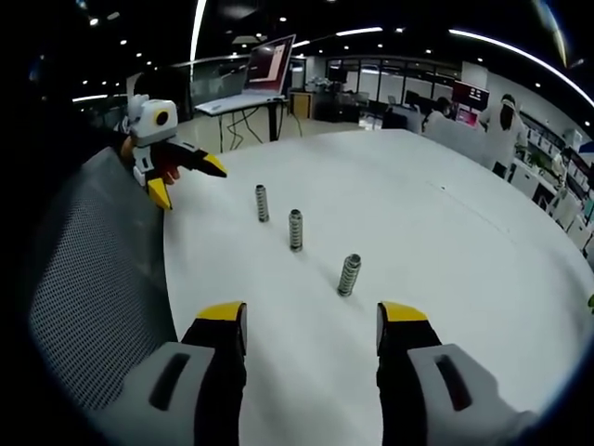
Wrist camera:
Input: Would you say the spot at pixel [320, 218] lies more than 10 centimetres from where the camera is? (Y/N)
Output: Y
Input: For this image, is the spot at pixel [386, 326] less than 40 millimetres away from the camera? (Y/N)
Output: N
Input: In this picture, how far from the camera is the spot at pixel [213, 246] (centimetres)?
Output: 25.6 centimetres
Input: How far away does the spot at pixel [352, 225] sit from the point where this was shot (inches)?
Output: 11.7 inches
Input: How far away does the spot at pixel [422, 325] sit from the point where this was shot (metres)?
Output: 0.072 metres
